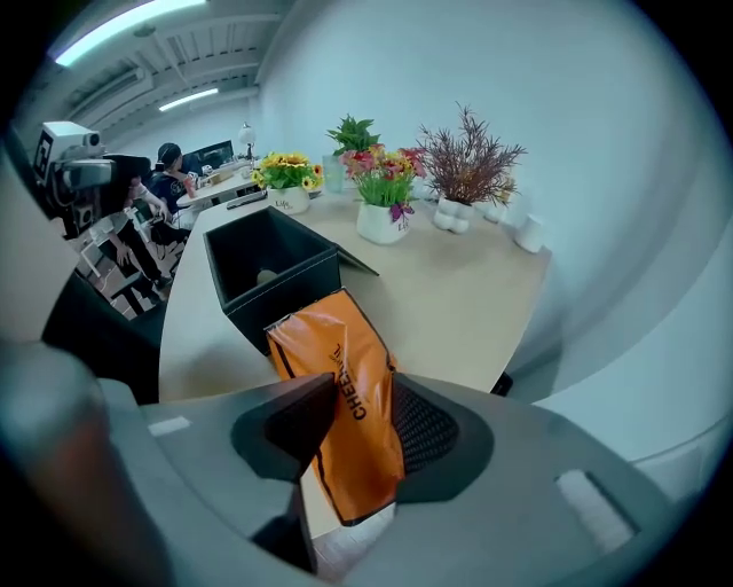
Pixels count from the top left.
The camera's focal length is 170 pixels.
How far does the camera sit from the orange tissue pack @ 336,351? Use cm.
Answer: 10.9 cm
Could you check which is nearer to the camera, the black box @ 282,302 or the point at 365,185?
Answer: The black box @ 282,302
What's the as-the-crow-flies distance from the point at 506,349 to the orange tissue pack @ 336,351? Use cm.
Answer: 23.4 cm
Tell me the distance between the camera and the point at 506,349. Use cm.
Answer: 19.2 cm
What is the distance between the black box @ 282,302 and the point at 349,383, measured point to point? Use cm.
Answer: 10.4 cm
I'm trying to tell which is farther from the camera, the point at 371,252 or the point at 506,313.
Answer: The point at 371,252
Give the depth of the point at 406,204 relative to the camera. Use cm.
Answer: 29.0 cm
